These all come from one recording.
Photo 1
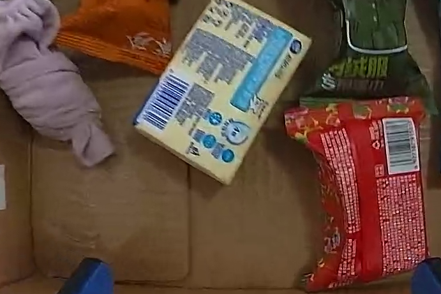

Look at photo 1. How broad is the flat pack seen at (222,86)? ~2.5 in
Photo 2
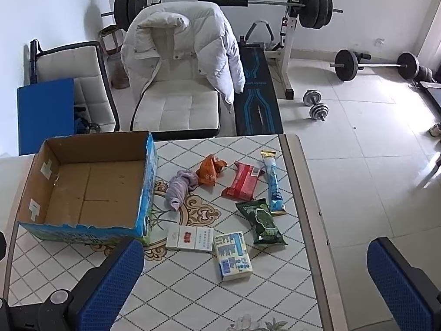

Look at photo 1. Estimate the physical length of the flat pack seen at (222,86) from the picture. ~3.7 in
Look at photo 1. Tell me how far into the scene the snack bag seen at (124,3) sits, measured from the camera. ~8.0 in
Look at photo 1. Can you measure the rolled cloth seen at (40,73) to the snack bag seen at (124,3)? ~2.5 in
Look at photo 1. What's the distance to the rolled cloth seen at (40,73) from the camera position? ~7.8 in
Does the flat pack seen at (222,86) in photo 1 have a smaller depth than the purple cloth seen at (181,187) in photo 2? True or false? True
